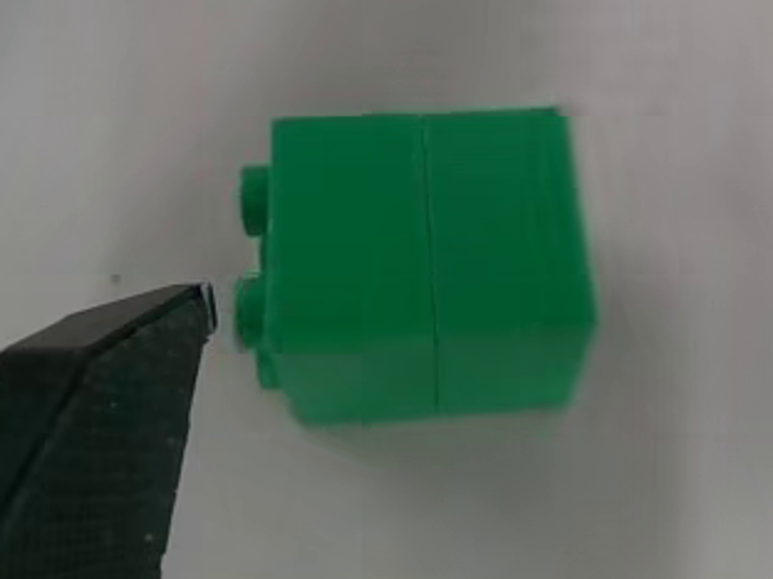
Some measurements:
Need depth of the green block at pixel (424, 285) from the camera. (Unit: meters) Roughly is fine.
About 0.11 m from the camera.

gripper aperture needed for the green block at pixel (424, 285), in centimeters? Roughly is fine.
4 cm

